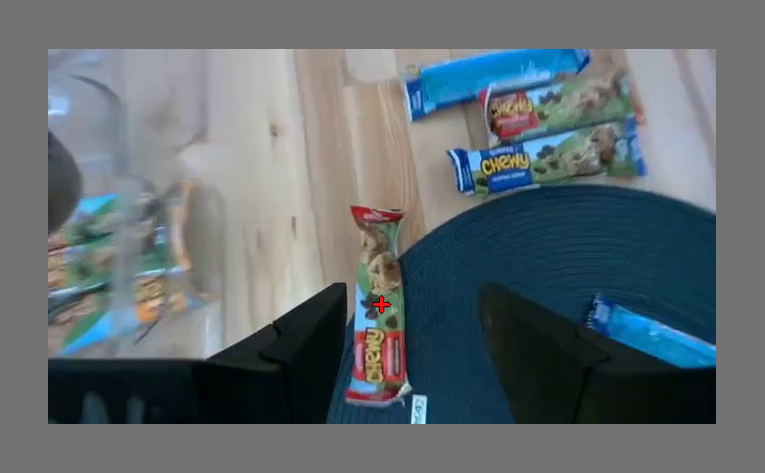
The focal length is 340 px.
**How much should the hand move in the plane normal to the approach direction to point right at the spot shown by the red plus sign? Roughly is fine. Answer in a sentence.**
The move is 1 centimeter to the left and 6 centimeters down.

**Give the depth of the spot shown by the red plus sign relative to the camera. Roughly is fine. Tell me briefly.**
22 centimeters.

